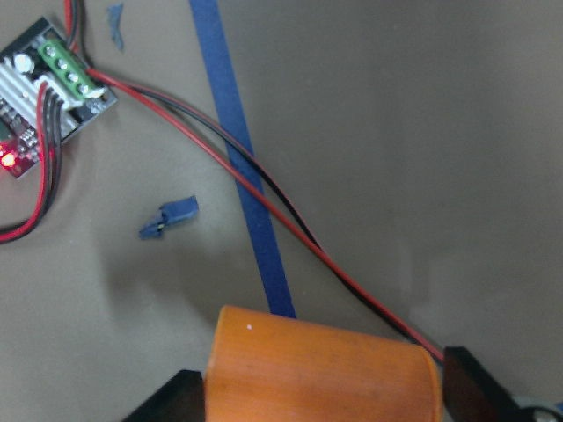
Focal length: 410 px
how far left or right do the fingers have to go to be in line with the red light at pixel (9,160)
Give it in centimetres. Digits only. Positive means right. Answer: -11.6
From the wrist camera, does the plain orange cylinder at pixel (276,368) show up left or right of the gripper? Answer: left
